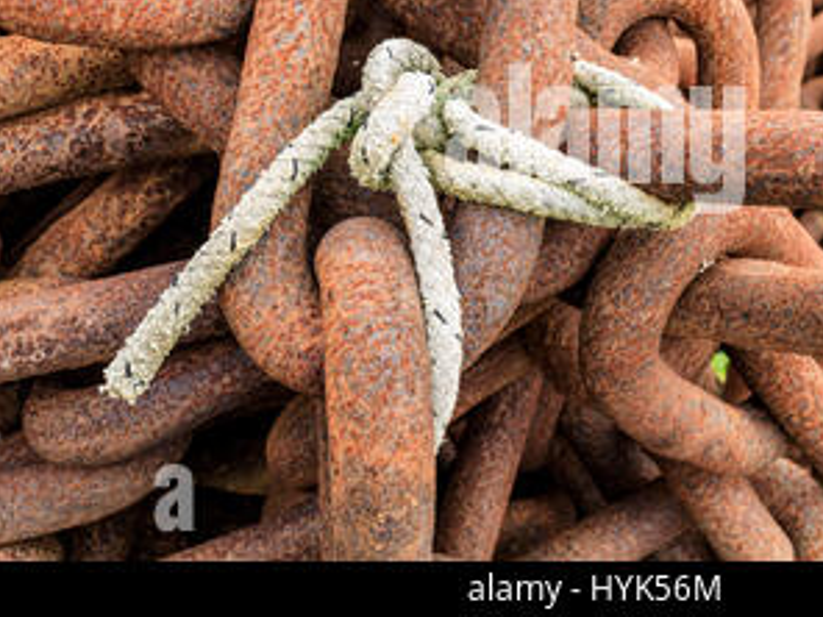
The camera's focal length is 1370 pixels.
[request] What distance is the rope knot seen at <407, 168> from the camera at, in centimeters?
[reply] Around 73.1 cm.
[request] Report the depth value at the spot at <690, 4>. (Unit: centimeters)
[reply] It's 87.2 cm away.
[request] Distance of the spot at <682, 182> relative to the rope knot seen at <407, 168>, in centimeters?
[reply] I'd say 14.7 cm.
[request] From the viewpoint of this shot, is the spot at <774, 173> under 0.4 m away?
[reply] Nope.
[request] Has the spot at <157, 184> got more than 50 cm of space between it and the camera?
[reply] Yep.
